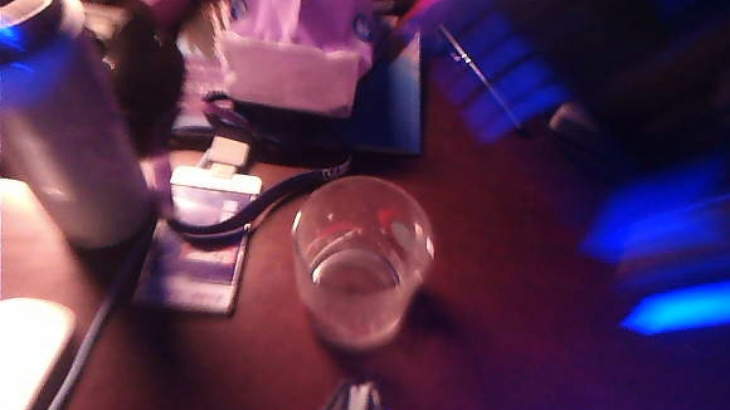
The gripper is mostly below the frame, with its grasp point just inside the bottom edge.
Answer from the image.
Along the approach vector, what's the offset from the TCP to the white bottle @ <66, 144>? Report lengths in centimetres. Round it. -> 20cm
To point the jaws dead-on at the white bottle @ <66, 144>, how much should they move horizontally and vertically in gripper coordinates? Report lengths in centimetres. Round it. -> Left: 17cm, then down: 6cm
